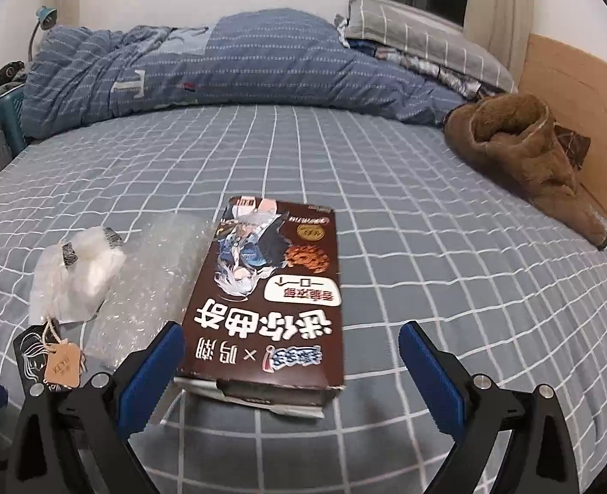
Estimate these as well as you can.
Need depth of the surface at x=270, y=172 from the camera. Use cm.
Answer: 36.5cm
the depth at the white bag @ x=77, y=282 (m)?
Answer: 0.160m
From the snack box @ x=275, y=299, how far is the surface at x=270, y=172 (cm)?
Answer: 25.7cm
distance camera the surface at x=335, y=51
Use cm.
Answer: 57.5cm
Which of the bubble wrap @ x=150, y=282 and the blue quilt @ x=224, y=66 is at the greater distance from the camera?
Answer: The blue quilt
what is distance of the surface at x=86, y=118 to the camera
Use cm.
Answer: 55.8cm
